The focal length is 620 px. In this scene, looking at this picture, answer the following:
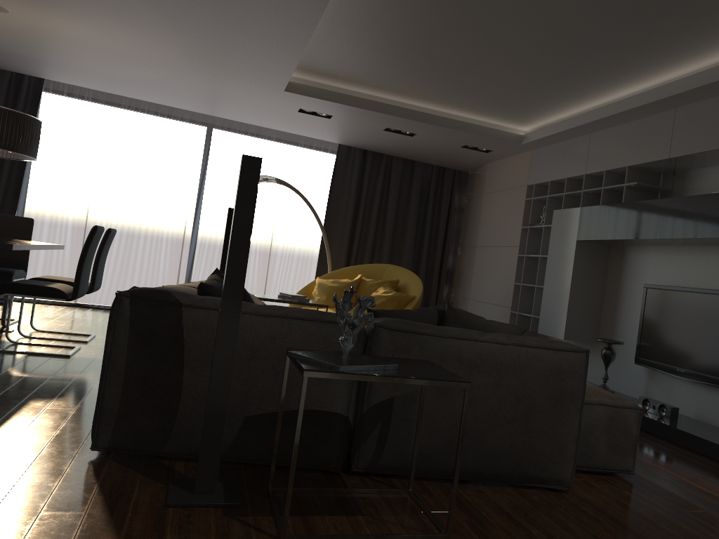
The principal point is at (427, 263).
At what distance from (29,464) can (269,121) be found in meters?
5.56

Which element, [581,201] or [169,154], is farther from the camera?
[169,154]

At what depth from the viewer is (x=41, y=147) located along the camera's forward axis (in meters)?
7.13

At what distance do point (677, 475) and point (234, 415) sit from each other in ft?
8.00

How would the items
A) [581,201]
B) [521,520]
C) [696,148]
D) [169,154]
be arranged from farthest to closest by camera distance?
1. [169,154]
2. [581,201]
3. [696,148]
4. [521,520]

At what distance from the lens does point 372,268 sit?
7248 mm

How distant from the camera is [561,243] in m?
6.16

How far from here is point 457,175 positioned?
899 centimetres

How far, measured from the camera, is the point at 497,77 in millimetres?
5288

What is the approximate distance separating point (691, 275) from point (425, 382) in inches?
140

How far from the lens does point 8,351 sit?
4.30 metres

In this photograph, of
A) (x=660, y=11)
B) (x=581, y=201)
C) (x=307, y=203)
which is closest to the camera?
(x=660, y=11)

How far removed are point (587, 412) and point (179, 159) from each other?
6.40 m

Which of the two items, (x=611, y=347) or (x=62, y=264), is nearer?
(x=611, y=347)

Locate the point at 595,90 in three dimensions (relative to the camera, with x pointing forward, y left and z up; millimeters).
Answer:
(5267, -1437, 1477)

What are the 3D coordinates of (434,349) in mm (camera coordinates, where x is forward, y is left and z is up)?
(2764, -33, -384)

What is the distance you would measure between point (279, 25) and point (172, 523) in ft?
11.0

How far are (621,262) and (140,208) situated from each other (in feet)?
18.7

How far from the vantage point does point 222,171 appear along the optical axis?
26.4ft

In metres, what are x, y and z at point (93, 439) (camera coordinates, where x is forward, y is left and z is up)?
(2.53, 1.37, -0.72)

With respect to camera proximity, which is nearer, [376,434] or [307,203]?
[376,434]

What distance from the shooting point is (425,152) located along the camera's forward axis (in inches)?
313

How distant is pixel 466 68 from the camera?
5165mm
